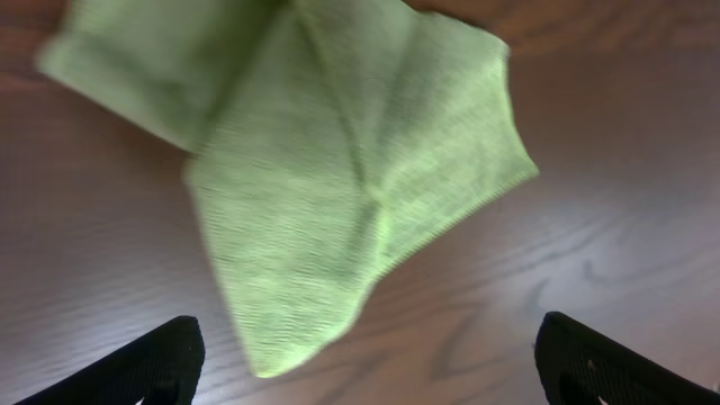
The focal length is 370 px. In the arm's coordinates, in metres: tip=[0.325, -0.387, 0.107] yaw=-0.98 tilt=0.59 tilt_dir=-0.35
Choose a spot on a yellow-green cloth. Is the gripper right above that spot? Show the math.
Yellow-green cloth: pixel (331, 101)
Going straight down, the gripper lands at: (271, 252)
Error right in the picture ≈ 0.029 m
Error up in the picture ≈ 0.072 m
Picture right, in the arm's axes = (cos(yaw), sin(yaw)) = (cos(-0.98), sin(-0.98)) = (0.557, -0.830)
Picture up, in the arm's axes = (-sin(yaw), cos(yaw)) = (0.830, 0.557)
Move = error right × picture right + error up × picture up = 0.029 × (0.557, -0.830) + 0.072 × (0.830, 0.557) = (0.076, 0.016) m
Goal = tip + move = (0.325, -0.387) + (0.076, 0.016) = (0.401, -0.371) m
Distance to move = √(0.076² + 0.016²) = 0.078 m
Lined up (within 0.02 m)? 0.078 ≥ 0.02, so no
